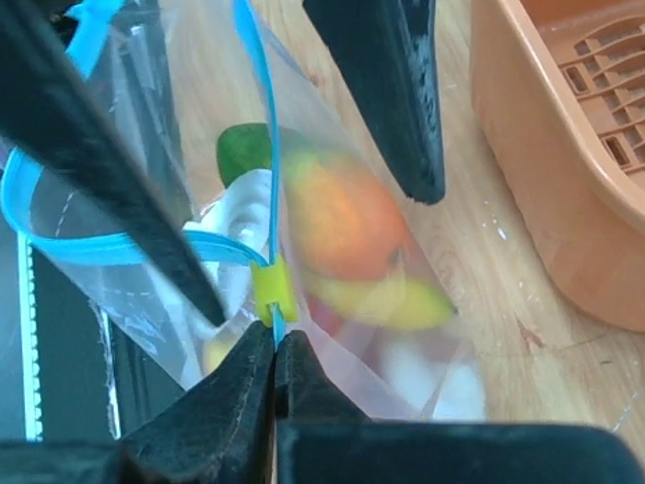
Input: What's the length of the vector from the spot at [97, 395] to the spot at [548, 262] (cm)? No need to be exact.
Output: About 31 cm, straight-line.
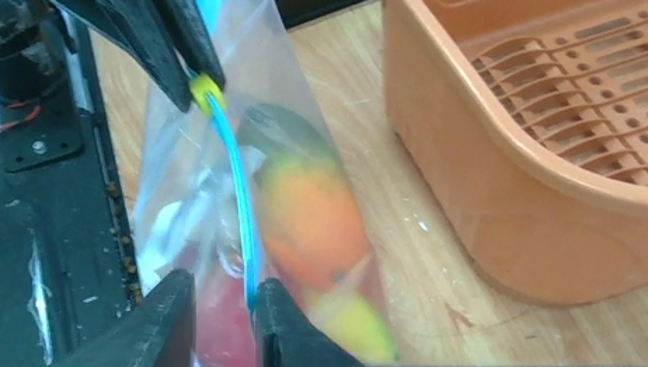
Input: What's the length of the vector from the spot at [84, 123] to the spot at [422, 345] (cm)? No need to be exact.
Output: About 34 cm, straight-line.
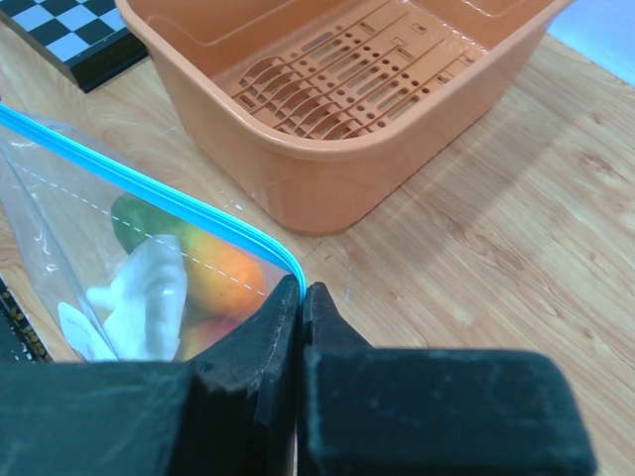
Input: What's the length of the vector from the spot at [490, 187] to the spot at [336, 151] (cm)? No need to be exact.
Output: About 26 cm, straight-line.
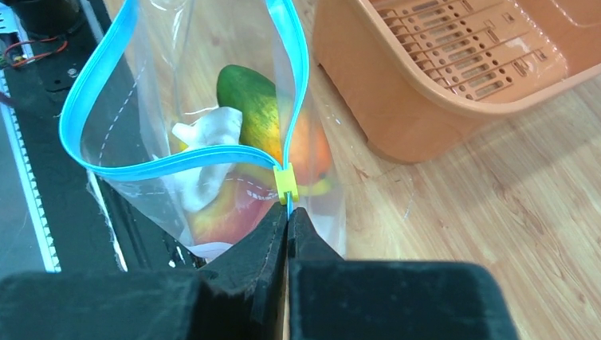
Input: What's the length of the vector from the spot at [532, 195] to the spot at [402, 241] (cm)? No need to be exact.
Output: About 19 cm, straight-line.
